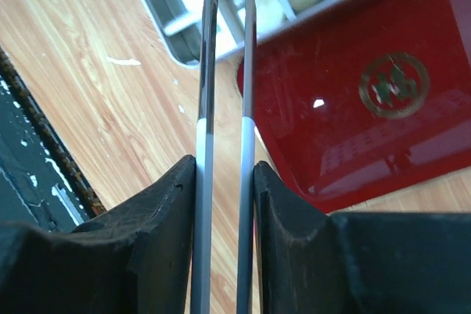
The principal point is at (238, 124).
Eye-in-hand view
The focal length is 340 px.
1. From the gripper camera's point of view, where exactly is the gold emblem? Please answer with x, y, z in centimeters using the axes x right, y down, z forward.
(13.1, -3.2, 28.1)
